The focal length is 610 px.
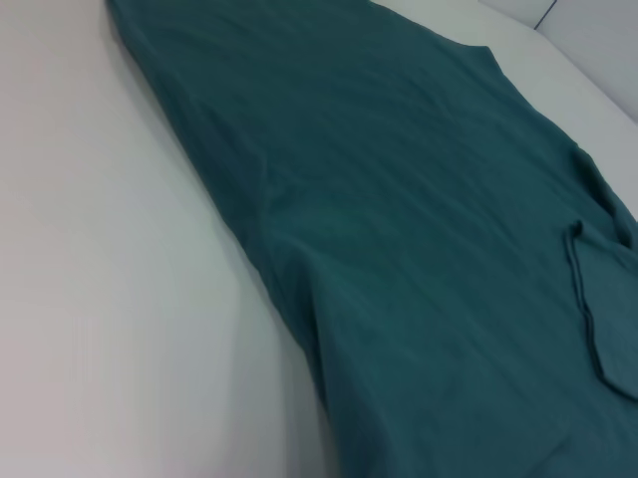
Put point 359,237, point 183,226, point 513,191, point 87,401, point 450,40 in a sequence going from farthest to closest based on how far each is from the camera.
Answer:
point 450,40 > point 513,191 > point 359,237 > point 183,226 > point 87,401

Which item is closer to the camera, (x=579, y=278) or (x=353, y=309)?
(x=353, y=309)

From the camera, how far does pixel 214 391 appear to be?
23.3cm

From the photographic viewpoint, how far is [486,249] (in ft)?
1.358

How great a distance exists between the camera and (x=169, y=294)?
0.256m

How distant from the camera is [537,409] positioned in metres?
0.311

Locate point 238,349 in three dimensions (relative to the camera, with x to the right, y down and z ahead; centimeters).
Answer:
(-3.1, 4.4, 25.4)

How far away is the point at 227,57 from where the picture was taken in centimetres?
43.9

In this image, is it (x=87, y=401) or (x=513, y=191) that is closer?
(x=87, y=401)

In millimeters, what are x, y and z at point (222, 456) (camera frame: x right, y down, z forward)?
(-32, 76, 216)

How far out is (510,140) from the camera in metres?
0.619

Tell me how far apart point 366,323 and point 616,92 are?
996 millimetres

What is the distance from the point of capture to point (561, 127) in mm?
768

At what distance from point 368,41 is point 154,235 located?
0.428 meters

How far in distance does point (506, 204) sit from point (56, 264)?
0.362m

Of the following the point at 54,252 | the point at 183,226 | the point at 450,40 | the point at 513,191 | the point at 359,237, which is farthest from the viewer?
the point at 450,40

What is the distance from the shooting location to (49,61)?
0.331 m

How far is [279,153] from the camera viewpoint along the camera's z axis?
1.222 feet

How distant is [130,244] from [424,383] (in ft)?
0.480

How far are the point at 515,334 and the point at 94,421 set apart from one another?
24.3 centimetres

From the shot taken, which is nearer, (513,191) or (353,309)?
(353,309)

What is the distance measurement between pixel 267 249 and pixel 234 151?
0.245 feet

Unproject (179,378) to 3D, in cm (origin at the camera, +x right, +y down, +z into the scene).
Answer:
(-5.0, 5.1, 22.9)
